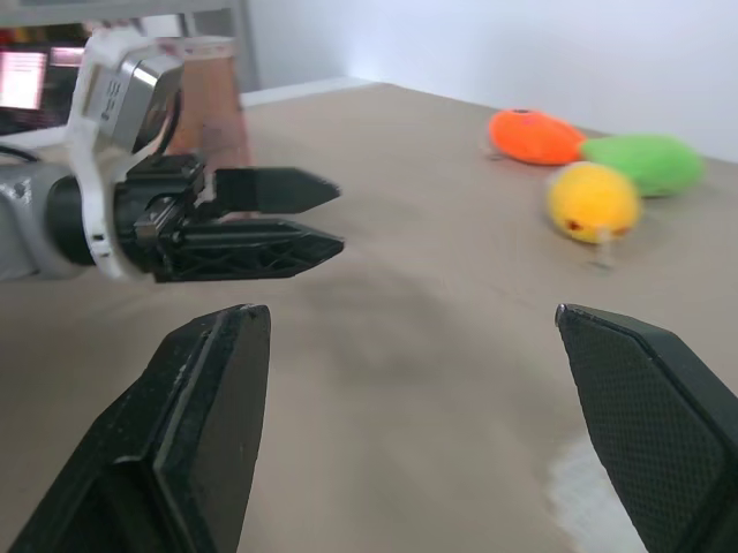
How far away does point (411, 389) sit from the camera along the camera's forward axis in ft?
0.741

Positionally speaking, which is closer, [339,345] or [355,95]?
[339,345]

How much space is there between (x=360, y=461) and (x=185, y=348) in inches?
5.53

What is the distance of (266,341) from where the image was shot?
9.9 cm

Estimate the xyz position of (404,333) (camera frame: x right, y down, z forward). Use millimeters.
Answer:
(19, 32, 262)

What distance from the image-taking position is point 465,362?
241mm

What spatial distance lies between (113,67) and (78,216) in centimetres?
7.2

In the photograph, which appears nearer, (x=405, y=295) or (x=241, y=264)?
(x=241, y=264)

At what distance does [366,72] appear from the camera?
0.901m

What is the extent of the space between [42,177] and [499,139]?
1.396ft

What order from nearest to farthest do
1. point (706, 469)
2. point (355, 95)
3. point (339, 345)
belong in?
point (706, 469) < point (339, 345) < point (355, 95)

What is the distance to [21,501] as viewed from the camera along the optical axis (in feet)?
0.594

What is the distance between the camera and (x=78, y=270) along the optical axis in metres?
0.238

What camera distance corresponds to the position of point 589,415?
90 millimetres

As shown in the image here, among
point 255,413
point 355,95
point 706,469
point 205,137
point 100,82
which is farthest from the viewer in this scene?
point 355,95

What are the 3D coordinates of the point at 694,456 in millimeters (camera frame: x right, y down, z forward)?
(44, 25, 61)

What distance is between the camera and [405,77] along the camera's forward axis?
0.828 meters

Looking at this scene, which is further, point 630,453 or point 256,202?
point 256,202

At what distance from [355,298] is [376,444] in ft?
0.363

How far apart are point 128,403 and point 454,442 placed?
0.164 m

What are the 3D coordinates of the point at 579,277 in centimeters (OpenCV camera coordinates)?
(13.9, 0.0, 30.2)

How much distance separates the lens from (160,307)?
0.289 meters

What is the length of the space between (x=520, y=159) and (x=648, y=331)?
17.84 inches
